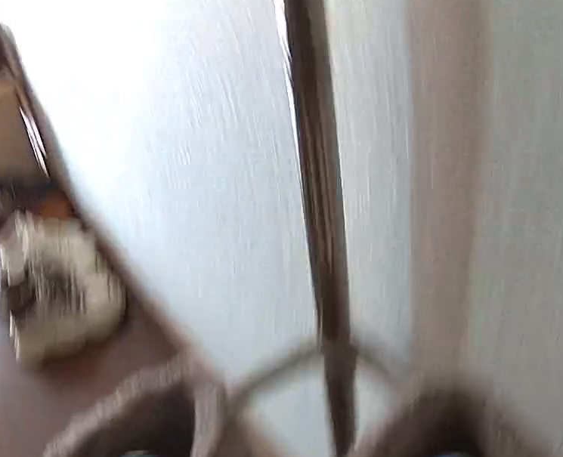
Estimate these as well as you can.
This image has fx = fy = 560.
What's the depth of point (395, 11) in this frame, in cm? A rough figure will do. about 20 centimeters
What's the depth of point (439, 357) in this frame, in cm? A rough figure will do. about 26 centimeters
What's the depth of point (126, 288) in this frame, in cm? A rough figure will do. about 106 centimeters
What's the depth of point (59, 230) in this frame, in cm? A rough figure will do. about 115 centimeters
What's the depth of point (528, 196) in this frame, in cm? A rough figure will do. about 18 centimeters
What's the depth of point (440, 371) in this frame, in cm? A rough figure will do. about 27 centimeters
